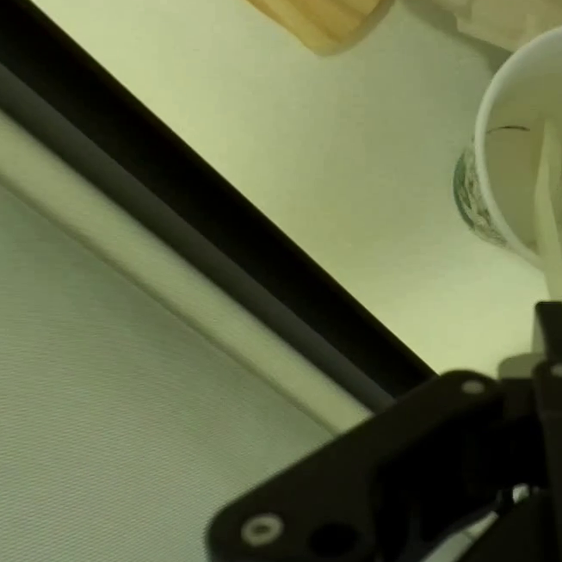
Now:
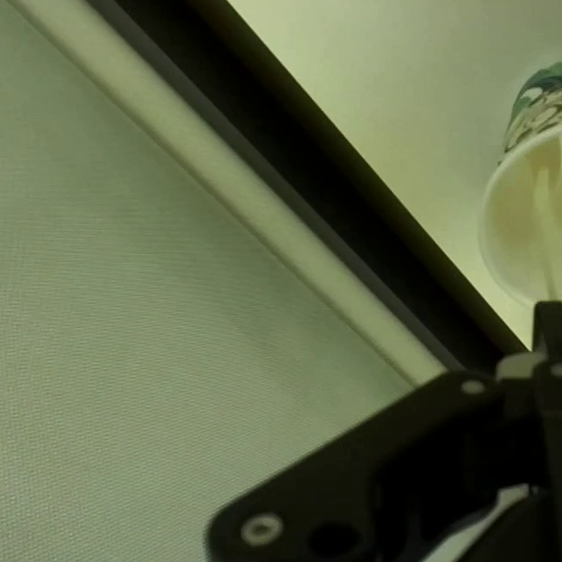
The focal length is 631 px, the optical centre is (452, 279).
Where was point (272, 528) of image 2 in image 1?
on the gripper
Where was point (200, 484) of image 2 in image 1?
out of view
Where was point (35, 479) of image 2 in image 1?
out of view
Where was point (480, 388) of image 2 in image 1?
on the gripper
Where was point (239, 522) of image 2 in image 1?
on the gripper
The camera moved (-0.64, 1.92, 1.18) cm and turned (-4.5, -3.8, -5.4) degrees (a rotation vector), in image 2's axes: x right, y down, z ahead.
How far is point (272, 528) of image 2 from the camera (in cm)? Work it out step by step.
Match in image 1: it moves with the camera, so can't triangulate
Depth: about 8.4 cm
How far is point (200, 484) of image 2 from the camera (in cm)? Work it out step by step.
Match in image 1: out of view, so can't triangulate
Depth: about 27.4 cm
